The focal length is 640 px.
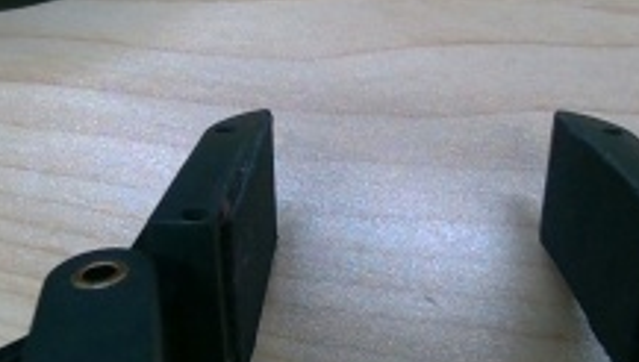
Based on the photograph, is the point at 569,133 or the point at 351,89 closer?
the point at 569,133

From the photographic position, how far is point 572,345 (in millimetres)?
100

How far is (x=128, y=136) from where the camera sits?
0.397 ft

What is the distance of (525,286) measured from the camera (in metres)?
0.105

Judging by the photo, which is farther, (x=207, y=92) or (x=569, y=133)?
(x=207, y=92)

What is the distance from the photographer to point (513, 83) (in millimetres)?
122

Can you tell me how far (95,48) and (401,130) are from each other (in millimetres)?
64

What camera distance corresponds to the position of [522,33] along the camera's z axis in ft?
0.417

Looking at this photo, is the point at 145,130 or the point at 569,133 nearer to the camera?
the point at 569,133

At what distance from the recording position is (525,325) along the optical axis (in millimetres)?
102

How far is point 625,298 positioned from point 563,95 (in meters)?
0.058

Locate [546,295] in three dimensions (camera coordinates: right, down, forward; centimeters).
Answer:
(3.7, 1.9, 10.4)

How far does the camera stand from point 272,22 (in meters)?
0.131

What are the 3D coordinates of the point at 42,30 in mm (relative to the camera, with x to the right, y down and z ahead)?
(-57, -31, 133)

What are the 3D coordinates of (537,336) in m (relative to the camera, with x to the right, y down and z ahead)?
(0.035, 0.025, 0.101)

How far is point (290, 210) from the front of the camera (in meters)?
0.113

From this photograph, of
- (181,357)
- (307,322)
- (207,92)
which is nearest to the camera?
(181,357)

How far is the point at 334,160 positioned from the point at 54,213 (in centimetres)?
5.0

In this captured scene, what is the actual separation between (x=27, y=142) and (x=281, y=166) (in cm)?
4.8

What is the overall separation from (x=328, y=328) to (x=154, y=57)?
6.4cm

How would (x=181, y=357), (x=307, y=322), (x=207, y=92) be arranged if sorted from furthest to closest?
(x=207, y=92)
(x=307, y=322)
(x=181, y=357)

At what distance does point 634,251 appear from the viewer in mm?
70

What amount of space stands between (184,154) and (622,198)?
0.248ft
